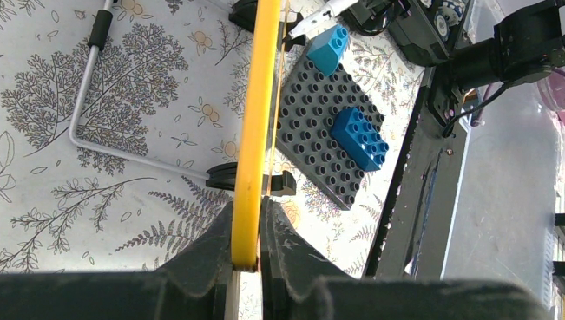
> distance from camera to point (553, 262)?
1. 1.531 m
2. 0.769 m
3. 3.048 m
2
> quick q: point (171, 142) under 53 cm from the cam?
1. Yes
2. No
1
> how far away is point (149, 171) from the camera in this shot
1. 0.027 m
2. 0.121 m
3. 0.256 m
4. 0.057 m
3
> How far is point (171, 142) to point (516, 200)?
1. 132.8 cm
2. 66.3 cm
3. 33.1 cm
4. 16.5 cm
2
